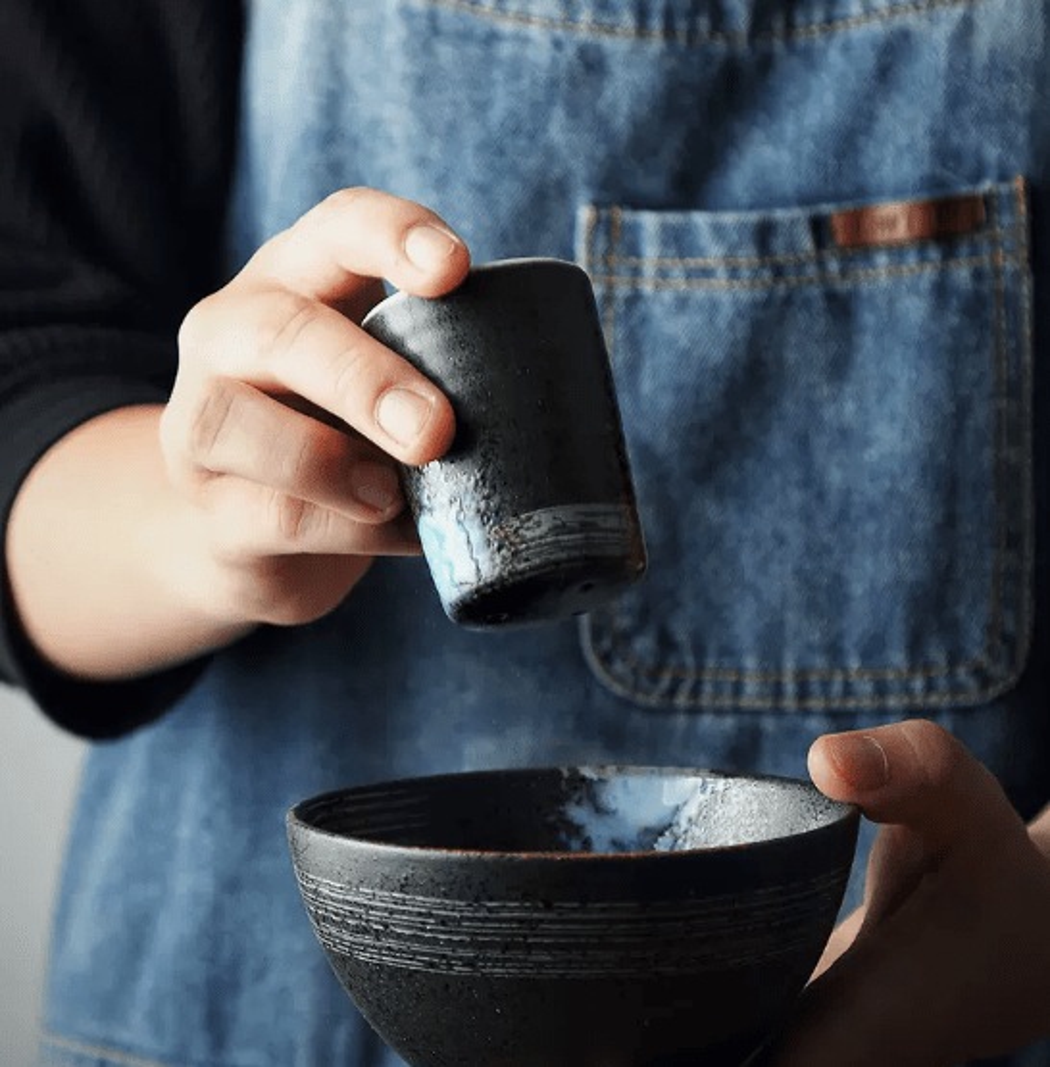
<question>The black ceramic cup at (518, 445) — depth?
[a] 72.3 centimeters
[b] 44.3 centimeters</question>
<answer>[b]</answer>
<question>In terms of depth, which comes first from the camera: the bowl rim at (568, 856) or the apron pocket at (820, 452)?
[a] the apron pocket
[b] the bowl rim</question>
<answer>[b]</answer>
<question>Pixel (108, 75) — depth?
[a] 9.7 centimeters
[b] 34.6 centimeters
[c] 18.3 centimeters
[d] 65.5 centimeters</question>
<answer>[d]</answer>
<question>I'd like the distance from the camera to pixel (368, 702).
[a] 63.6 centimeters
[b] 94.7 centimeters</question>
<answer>[a]</answer>
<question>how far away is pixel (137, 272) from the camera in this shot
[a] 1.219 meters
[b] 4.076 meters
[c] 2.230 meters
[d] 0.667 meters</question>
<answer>[d]</answer>
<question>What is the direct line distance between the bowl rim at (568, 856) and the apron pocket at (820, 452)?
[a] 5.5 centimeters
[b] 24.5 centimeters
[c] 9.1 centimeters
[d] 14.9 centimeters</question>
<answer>[b]</answer>
